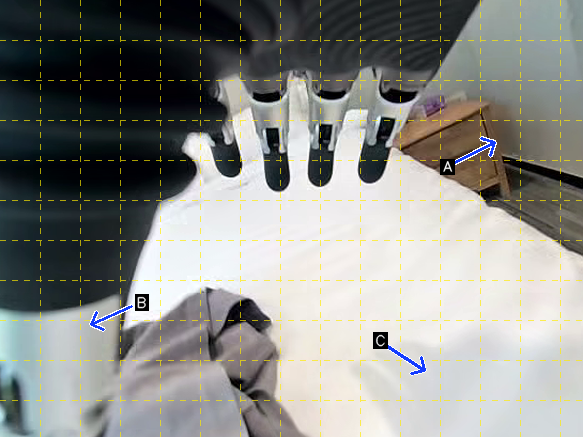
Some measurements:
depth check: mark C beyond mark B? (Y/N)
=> Y
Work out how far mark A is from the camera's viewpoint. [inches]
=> about 50.1 in
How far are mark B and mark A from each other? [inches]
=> about 58.1 in
